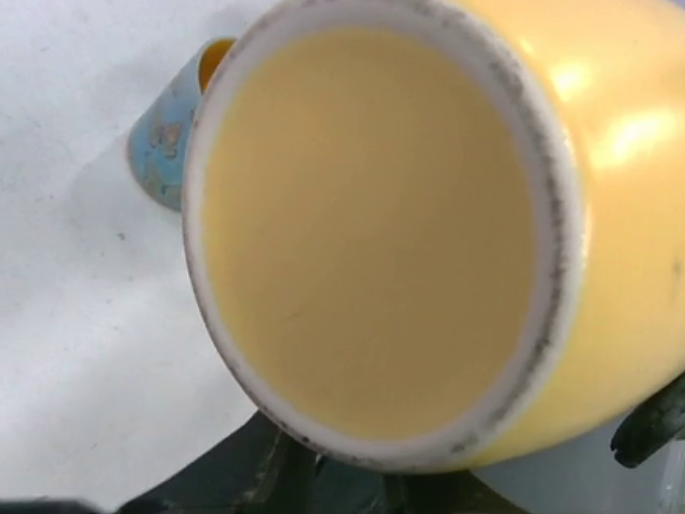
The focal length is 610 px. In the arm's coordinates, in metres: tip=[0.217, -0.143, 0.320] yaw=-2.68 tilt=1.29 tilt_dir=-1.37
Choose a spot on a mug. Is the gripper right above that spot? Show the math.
Mug: pixel (491, 184)
Going straight down, the gripper lands at: (345, 390)
Offset right in the picture: about -0.044 m (measured parallel to the ground, though from here the point appears right of the landing spot)
Offset up in the picture: about 0.005 m
Picture right, in the arm's axes = (cos(yaw), sin(yaw)) = (cos(-2.68), sin(-2.68)) = (-0.895, -0.445)
Picture up, in the arm's axes = (-sin(yaw), cos(yaw)) = (0.445, -0.895)
Move = offset right * picture right + offset up * picture up = -0.044 * (-0.895, -0.445) + 0.005 * (0.445, -0.895) = (0.042, 0.015) m
Goal = tip + move = (0.217, -0.143) + (0.042, 0.015) = (0.259, -0.128) m
Length of the move = sqrt(0.042^2 + 0.015^2) = 0.045 m
Lined up (within 0.02 m)? 0.045 >= 0.02, so no
